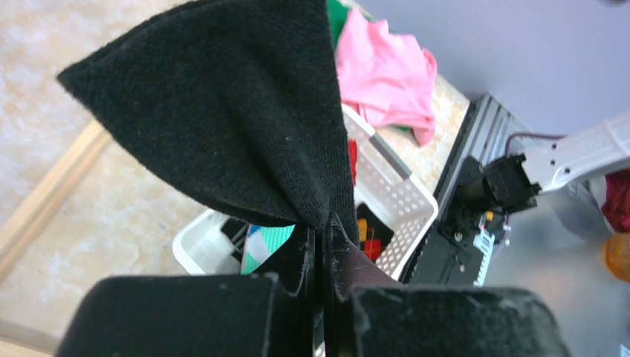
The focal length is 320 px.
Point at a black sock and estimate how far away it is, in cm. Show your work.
Pixel: (209, 89)
Edges: (114, 137), (341, 114)
Apparent span = sqrt((341 - 114)^2 + (137 - 114)^2) = 228 px
Real span: about 6.9 cm
Depth = focal length * real span / apparent span = 320 * 6.9 / 228 = 9.7 cm
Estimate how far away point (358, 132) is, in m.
0.465
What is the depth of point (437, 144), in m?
0.631
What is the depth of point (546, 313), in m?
0.031
